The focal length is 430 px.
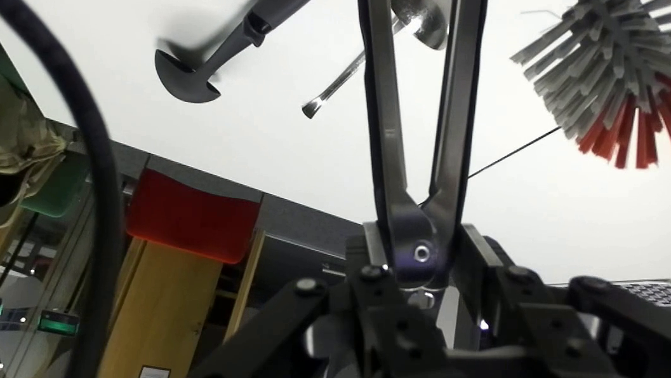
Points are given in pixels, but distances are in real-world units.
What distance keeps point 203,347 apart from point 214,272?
107.0 cm

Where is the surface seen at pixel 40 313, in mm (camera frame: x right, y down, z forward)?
(-2131, 900, 3128)

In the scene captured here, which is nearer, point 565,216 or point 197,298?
point 565,216

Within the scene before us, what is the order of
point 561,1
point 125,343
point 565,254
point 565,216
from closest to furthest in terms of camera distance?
point 561,1 → point 565,216 → point 565,254 → point 125,343

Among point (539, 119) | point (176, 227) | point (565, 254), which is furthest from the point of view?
point (176, 227)

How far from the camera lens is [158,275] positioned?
12.696 ft

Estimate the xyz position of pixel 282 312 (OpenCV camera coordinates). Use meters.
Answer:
(-0.014, 0.032, 0.112)

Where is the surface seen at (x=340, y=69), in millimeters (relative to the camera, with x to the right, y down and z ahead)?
(7, -149, 547)

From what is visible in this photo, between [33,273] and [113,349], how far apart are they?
49.21 inches

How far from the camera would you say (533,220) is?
81.3 centimetres

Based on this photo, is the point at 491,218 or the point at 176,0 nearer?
the point at 176,0

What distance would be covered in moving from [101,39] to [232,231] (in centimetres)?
123.3

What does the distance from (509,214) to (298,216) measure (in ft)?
8.583

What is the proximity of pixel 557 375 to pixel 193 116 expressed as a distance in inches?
28.97

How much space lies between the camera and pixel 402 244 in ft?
0.512

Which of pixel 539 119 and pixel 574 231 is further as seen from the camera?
pixel 574 231

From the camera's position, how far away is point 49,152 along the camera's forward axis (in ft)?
5.051

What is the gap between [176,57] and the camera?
601mm

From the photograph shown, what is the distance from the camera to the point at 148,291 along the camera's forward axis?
3.777 m

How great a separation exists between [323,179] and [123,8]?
17.54 inches

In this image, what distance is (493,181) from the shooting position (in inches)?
28.22

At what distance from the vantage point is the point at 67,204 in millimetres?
1705

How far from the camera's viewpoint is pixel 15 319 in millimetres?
3250
